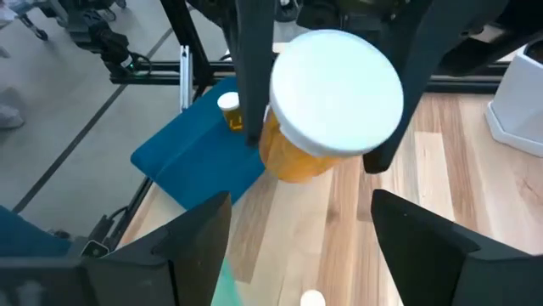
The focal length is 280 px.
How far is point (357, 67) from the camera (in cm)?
9.5
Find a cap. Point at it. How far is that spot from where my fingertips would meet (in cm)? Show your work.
Where the fingertips would meet: pixel (300, 200), depth ≈ 10.9 cm
Cap: pixel (334, 81), depth ≈ 9.2 cm
Ahead = object depth − fingertip depth = 9.2 − 10.9 = -1.7 cm
Right of the fingertips ≈ 1.0 cm
Down from the fingertips ≈ -4.3 cm
Total distance = √(ahead² + right² + down²) = √((-1.7)² + 1.0² + (-4.3)²) = 4.7 cm
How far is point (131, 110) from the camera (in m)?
2.079
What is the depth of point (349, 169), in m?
0.467
